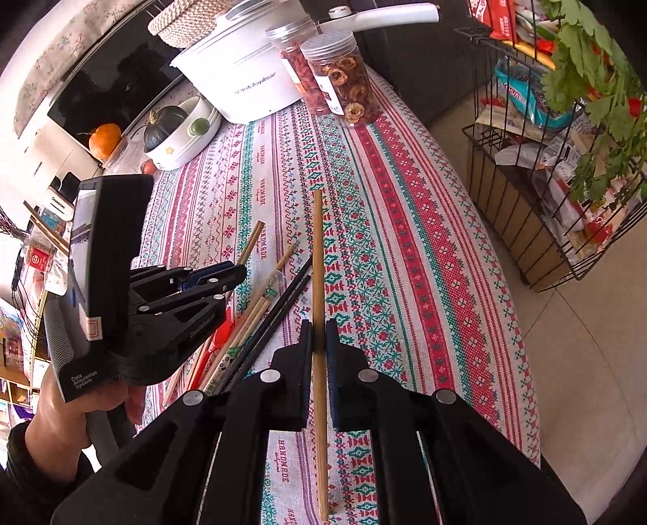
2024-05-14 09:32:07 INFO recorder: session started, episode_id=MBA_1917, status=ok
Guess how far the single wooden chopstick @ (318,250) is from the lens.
147 mm

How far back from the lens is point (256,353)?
209 mm

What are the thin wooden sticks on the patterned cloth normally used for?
Picking up food

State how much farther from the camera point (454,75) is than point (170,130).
130 mm

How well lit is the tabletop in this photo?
Brightly and clearly lit

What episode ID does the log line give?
The episode ID in the log line is MBA_1917.

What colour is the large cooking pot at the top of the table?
The large cooking pot is white.

